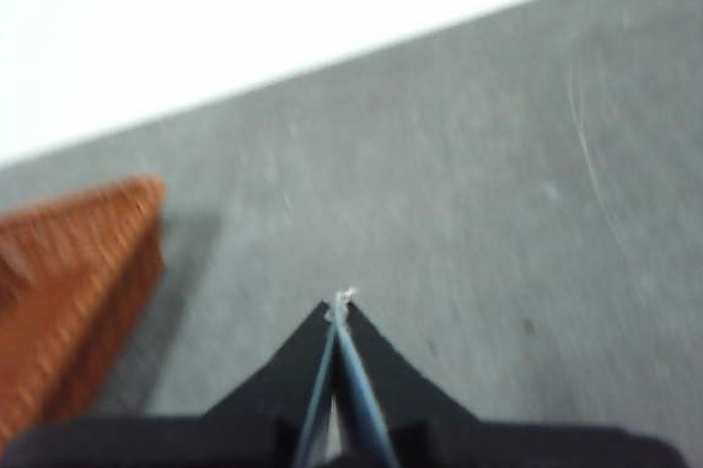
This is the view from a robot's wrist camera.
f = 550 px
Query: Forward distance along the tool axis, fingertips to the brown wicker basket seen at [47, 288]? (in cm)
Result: ~31.1 cm.
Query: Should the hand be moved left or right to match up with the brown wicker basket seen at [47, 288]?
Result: Left.
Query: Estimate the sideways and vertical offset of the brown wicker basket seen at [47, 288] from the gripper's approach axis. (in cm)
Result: 25.6 cm to the left / 17.0 cm down.
